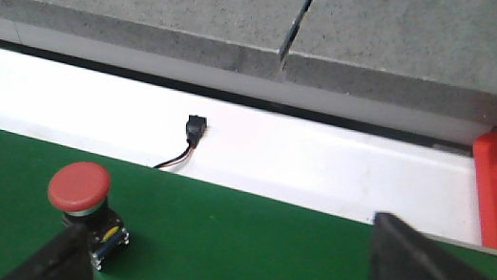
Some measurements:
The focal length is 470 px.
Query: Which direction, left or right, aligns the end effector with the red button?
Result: Left
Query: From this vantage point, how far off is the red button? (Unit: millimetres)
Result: Approximately 279 mm
